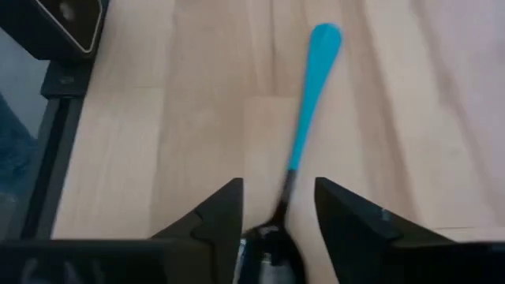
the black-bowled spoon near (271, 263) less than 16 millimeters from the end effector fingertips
No
